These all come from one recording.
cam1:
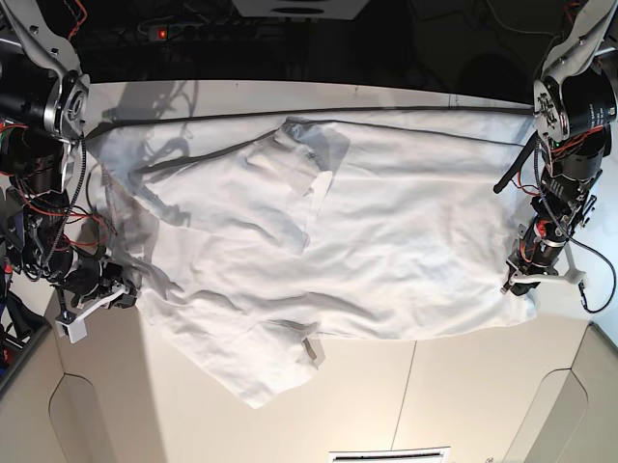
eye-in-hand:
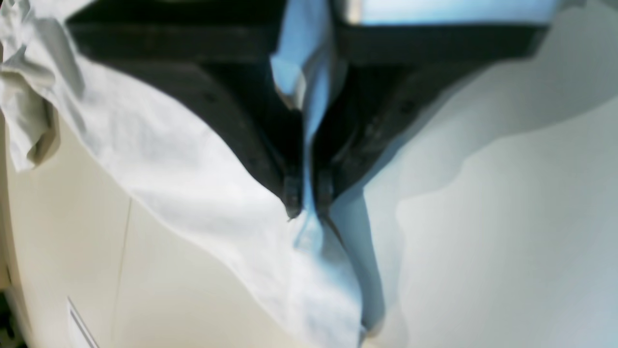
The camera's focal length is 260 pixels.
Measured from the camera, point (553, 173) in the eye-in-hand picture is 75 mm away.
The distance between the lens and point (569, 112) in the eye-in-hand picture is 71 mm.
